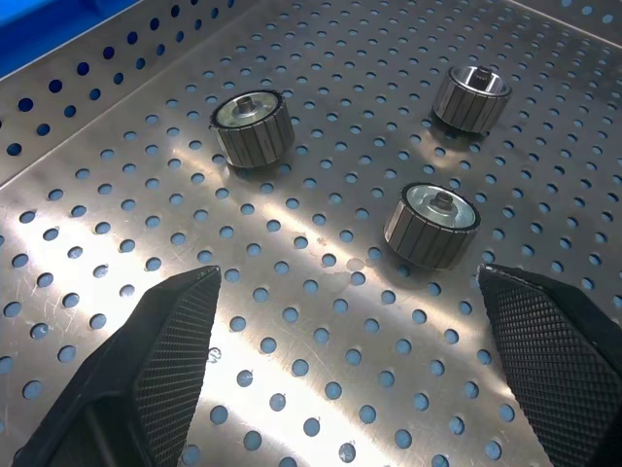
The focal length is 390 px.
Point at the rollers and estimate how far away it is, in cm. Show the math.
Position in the image: (253, 126)
Endpoints: (220, 143), (289, 115)
Apparent size = √((289 - 220)² + (143 - 115)²) = 74 px
Real size ≈ 3.6 cm
Distance from the camera = focal length · real size / apparent size = 390 · 3.6 / 74 = 19.0 cm
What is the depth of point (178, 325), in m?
0.074
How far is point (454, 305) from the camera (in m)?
0.176
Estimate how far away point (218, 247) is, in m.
0.180
